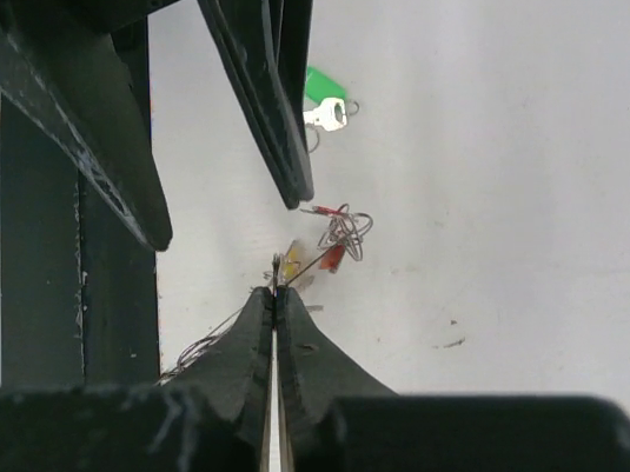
Operator: I need to know if pixel x=151, y=296 is closer than 36 in to the camera.
Robot: Yes.
Operator: Depth of pixel x=207, y=310 from the viewer?
Robot: 15.6 in.
Operator: what is distance of pixel x=347, y=360 to the camera
Robot: 3.6 in.
Operator: Is pixel x=113, y=100 nearer the camera than pixel x=619, y=178, or is it the reverse?
Robot: Pixel x=113, y=100.
Operator: Please tell me the depth of pixel x=252, y=194 as seen from the camera.
Robot: 15.9 in.
Operator: i need the depth for pixel x=180, y=45
Robot: 16.3 in.
